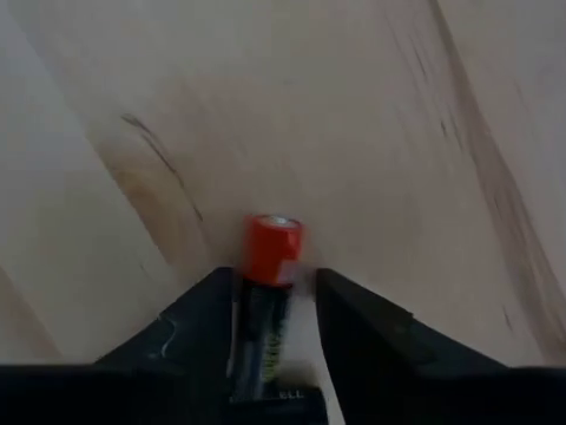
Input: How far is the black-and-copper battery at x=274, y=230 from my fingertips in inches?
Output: About 0.7 inches.
